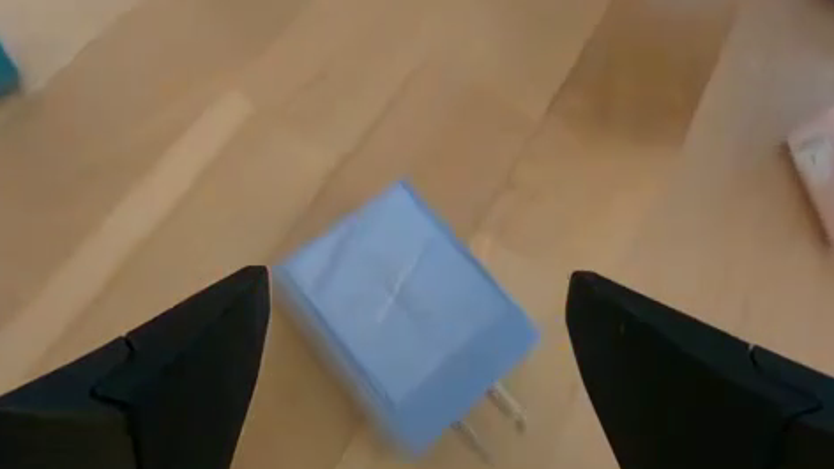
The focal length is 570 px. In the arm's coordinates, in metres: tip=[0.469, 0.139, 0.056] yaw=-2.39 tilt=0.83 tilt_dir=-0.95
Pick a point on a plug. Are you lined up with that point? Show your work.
Plug: at (407, 310)
Where the gripper would land, going straight down: (387, 330)
Offset right in the picture ≈ 0.005 m
Offset up in the picture ≈ 0.005 m
Picture right, in the arm's axes = (cos(yaw), sin(yaw)) = (cos(-2.39), sin(-2.39)) = (-0.731, -0.683)
Picture up, in the arm's axes = (-sin(yaw), cos(yaw)) = (0.683, -0.731)
Move = offset right * picture right + offset up * picture up = 0.005 * (-0.731, -0.683) + 0.005 * (0.683, -0.731) = (0.000, -0.007) m
Goal = tip + move = (0.469, 0.139) + (0.000, -0.007) = (0.469, 0.132) m
Distance to move = sqrt(0.000^2 + (-0.007)^2) = 0.007 m
Lined up (within 0.02 m)? 0.007 < 0.02, so yes
